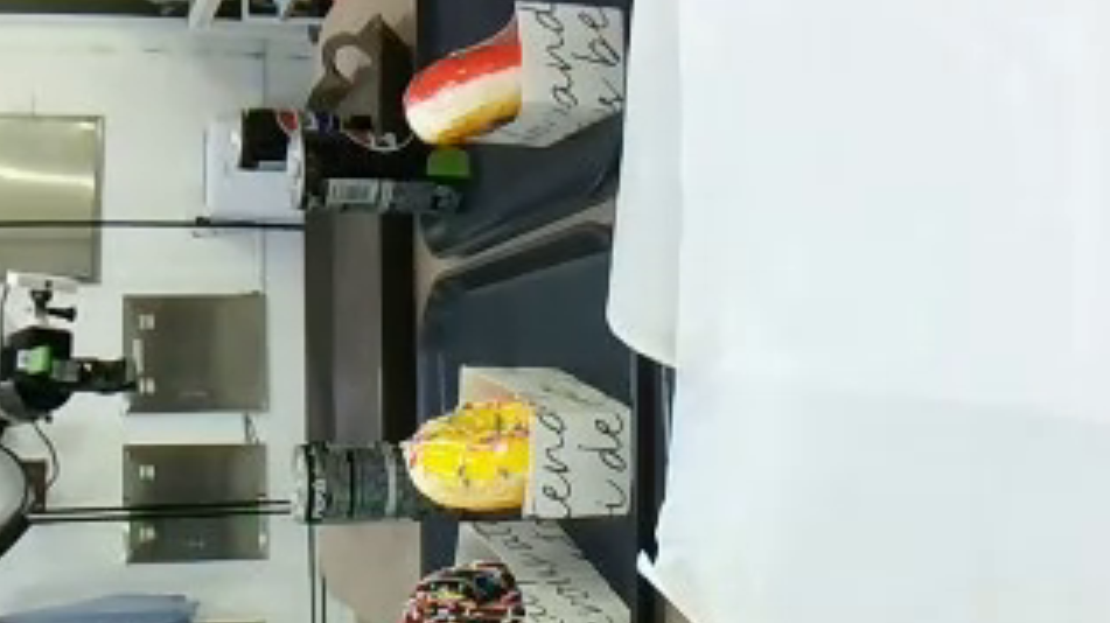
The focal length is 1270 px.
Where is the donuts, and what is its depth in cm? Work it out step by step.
Pixel: (484, 460)
Edges: (467, 400), (467, 516)
Apparent span = 516 - 400 = 116 px
True span ≈ 5.2 cm
Distance = focal length · true span / apparent span = 1270 · 5.2 / 116 = 56.9 cm
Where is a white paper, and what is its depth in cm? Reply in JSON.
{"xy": [957, 155], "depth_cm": 34.1}
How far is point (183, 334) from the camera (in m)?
3.768
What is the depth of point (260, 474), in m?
3.916
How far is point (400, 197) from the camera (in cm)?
83.6
